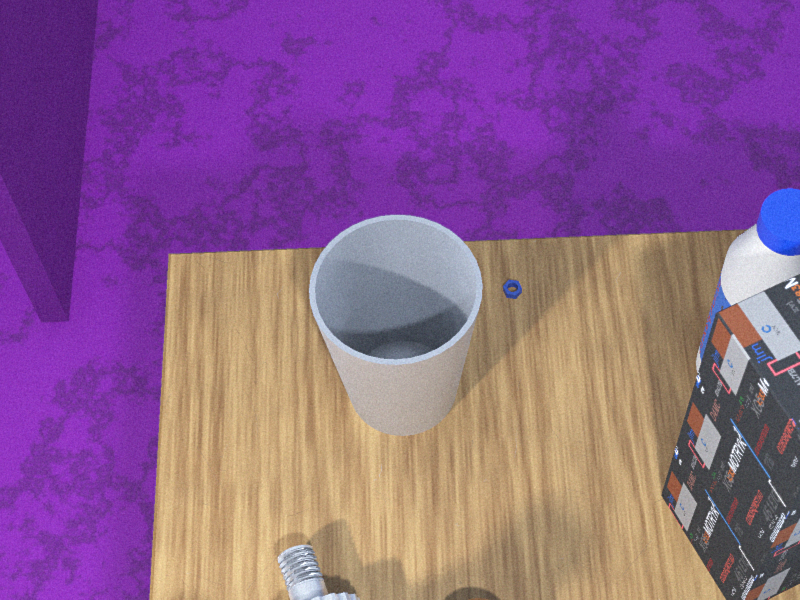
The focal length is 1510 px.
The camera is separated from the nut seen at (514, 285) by 34.9 inches.
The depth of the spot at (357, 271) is 31.7 inches.
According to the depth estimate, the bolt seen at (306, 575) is 30.3 inches from the camera.
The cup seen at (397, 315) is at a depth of 33.4 inches.
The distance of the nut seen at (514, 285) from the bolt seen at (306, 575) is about 8.7 inches.
